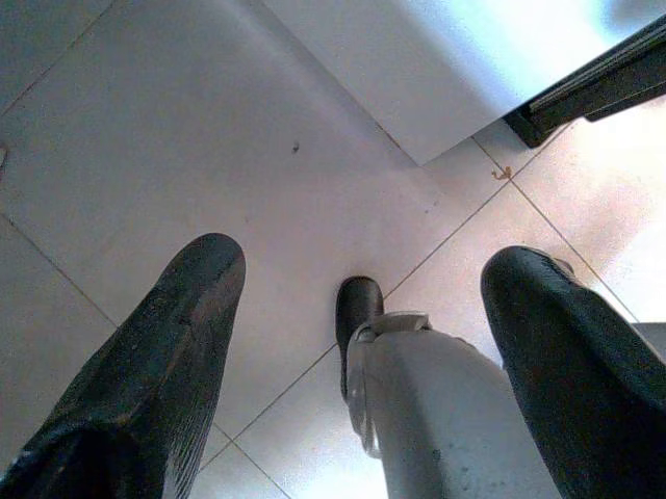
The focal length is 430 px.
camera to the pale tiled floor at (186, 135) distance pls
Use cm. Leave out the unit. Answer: 60.9
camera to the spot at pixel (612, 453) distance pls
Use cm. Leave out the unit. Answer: 6.1
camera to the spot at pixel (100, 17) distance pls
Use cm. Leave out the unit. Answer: 61.0
